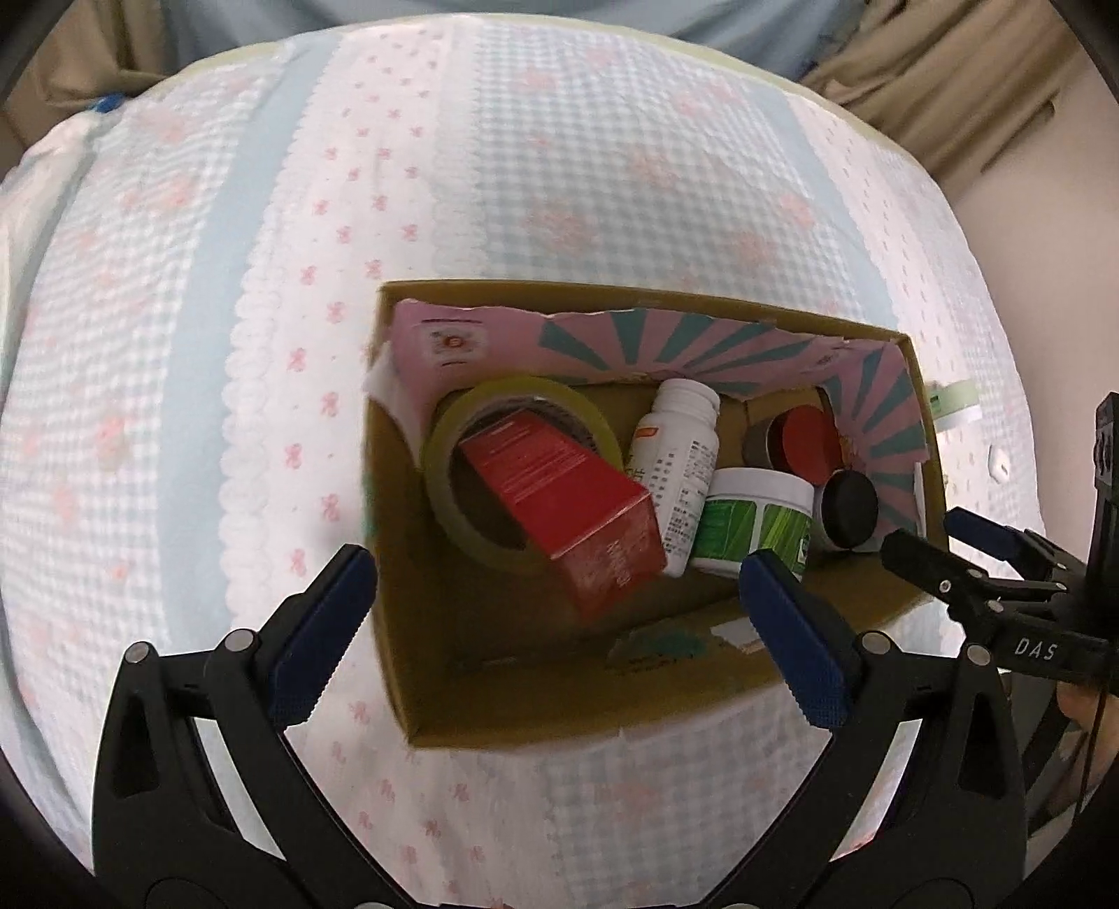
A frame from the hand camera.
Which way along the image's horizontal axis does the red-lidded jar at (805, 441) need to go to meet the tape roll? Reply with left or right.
Left.
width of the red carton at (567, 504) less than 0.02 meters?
No.
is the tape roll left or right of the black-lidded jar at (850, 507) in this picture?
Left.
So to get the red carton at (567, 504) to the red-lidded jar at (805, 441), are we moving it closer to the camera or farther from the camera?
Farther.
